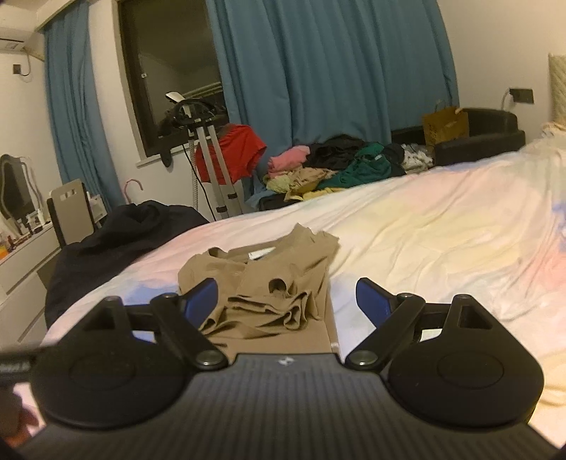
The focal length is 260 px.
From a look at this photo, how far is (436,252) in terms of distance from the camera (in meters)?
0.377

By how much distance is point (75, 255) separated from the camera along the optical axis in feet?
1.658

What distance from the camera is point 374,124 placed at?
1.547m

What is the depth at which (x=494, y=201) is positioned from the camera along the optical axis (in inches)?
17.01

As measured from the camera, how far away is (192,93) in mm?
1618

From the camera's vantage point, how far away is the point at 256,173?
152.6cm

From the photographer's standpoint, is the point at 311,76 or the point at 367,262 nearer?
the point at 367,262

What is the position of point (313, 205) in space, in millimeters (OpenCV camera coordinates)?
(64, -40, 650)

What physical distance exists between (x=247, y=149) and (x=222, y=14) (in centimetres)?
95.5

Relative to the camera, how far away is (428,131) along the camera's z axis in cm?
134.6

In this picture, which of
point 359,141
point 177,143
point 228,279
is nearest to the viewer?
point 228,279

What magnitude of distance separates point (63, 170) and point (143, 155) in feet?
2.496

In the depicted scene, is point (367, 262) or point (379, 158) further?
point (379, 158)

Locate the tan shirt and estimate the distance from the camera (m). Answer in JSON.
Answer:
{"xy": [268, 293], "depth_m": 0.361}

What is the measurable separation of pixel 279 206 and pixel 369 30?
4.172 feet

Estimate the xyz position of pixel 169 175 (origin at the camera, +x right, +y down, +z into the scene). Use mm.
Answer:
(-820, -318, 1690)

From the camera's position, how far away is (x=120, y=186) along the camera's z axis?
5.549 feet

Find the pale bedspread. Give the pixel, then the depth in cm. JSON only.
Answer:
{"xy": [424, 241], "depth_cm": 41.2}

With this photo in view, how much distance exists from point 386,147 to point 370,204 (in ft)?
2.701
